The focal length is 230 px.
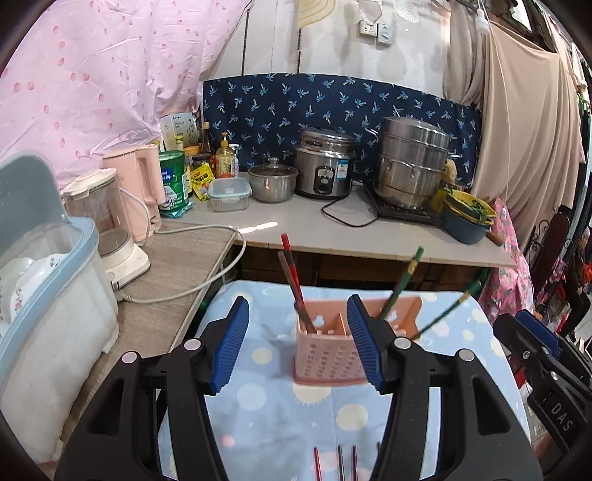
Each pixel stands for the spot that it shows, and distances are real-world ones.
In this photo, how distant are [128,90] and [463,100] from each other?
1.454 meters

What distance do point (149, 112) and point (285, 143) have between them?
0.650m

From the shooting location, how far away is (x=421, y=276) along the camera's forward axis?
0.779 meters

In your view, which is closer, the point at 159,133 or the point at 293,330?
the point at 293,330

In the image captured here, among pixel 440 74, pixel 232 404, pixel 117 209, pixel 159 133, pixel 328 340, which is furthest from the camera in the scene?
pixel 440 74

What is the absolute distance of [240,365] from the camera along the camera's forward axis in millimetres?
335

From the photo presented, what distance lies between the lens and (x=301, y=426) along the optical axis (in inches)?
9.85

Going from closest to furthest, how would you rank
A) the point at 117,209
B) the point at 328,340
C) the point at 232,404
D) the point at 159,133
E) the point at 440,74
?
the point at 328,340
the point at 232,404
the point at 117,209
the point at 159,133
the point at 440,74

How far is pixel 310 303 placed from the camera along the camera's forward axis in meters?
0.293

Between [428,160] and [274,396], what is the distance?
791 millimetres

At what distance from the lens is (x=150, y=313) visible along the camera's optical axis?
0.326m

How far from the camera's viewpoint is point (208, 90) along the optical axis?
88.4cm

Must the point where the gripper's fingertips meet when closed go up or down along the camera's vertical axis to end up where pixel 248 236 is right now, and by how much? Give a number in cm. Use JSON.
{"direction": "up", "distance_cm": 4.5}

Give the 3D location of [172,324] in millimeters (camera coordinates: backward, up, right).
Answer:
(-319, -140, -205)

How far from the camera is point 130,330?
28.8 cm

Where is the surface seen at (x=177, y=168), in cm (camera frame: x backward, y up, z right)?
(-61.2, 22.3, -36.9)

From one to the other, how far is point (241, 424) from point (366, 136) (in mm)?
1129

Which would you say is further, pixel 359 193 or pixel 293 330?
pixel 359 193

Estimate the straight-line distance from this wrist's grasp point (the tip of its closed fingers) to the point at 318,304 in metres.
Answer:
0.175

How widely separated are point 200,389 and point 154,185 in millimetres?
541

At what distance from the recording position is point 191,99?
2.726 feet

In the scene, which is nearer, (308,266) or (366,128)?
(308,266)

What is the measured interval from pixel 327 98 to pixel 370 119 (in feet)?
0.716

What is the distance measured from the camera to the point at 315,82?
2.760 feet

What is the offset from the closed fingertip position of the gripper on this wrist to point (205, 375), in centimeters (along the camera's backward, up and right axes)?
(6.8, -1.1, -3.1)

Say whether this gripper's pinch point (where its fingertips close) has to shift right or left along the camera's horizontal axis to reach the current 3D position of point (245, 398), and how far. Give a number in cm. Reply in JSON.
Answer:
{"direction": "left", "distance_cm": 7.9}

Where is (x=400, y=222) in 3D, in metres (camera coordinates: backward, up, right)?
(-0.771, 0.065, 0.378)
